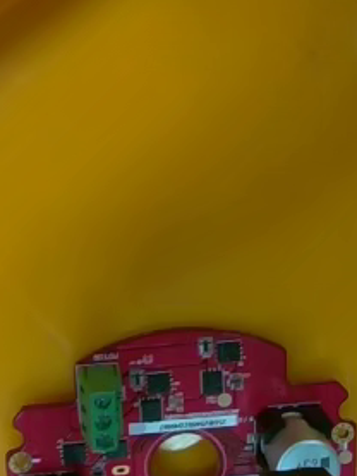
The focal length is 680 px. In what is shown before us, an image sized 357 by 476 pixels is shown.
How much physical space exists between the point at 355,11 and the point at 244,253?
61 millimetres

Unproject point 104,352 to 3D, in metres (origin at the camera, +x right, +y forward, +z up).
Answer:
(-0.019, 0.169, -0.028)

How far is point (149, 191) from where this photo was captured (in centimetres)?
15.7

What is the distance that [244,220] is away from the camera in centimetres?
16.4

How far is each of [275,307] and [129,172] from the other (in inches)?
2.04

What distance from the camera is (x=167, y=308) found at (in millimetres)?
170

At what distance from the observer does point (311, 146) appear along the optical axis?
0.159m

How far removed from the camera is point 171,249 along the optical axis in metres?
0.163

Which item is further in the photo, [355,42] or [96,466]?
[96,466]

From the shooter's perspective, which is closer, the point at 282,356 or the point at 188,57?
the point at 188,57

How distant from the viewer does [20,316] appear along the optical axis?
0.537 ft

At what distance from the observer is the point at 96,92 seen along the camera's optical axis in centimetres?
14.5

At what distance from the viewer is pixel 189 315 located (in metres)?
0.172

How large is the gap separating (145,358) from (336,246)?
0.055 m

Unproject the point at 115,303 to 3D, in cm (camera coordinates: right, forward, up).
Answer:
(-1.5, 16.7, -1.6)

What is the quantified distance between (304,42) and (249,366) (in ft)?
0.265

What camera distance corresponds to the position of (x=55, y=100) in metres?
0.144

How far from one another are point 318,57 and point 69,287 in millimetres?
79

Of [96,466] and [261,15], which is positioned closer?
[261,15]

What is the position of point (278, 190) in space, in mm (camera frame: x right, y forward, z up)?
(23, 162, 12)

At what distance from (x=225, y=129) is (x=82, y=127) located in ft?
0.106
